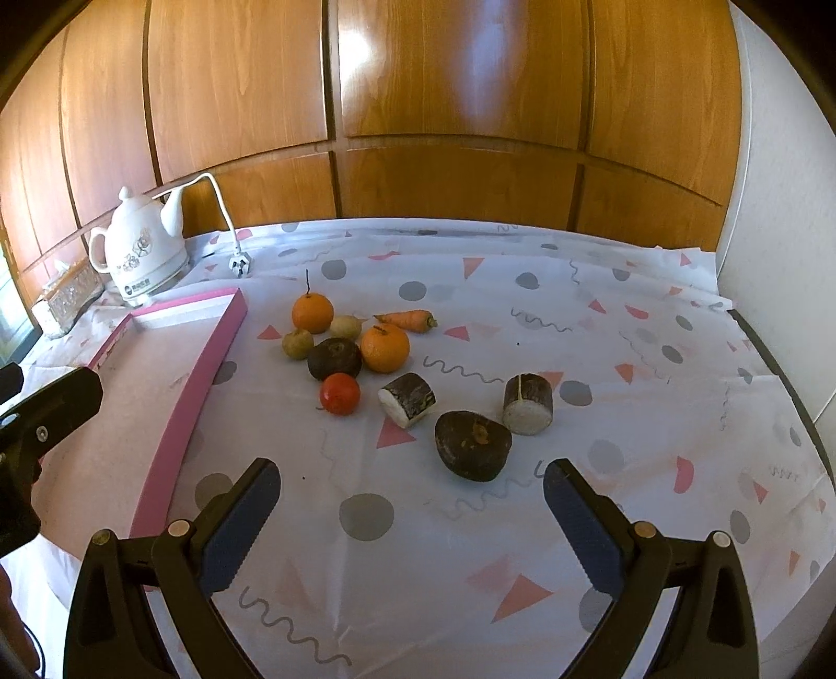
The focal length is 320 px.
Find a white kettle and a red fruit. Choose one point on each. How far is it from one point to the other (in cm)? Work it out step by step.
White kettle: at (155, 225), depth: about 34.2 cm
Red fruit: at (340, 390), depth: about 21.4 cm
Difference across the image: about 41.4 cm
Depth difference = 34.2 - 21.4 = 12.8 cm
Distance = sqrt(difference across the image^2 + depth difference^2) = sqrt(41.4^2 + 12.8^2) = 43.3 cm
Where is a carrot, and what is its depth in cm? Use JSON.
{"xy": [416, 322], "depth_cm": 28.6}
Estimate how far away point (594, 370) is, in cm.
25.5
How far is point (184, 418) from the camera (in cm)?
18.7
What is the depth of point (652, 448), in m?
0.19
